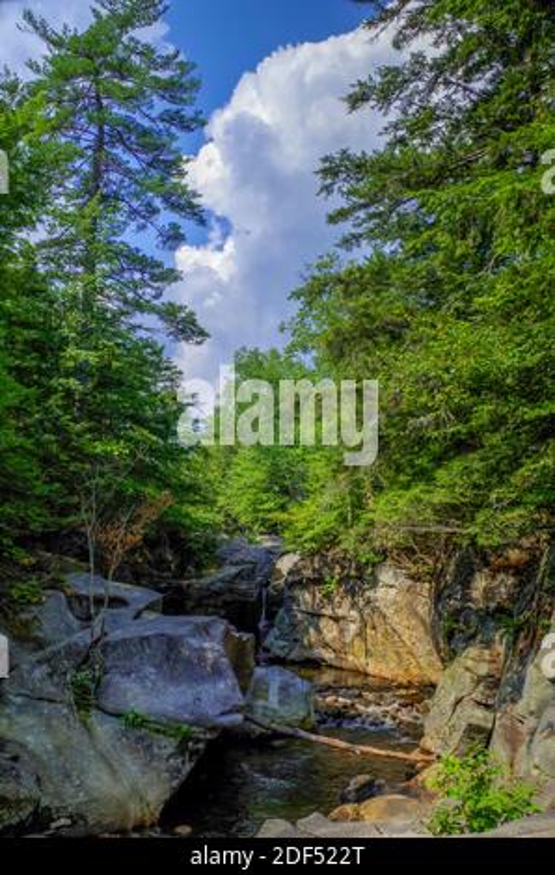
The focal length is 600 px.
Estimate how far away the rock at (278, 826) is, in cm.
517.6
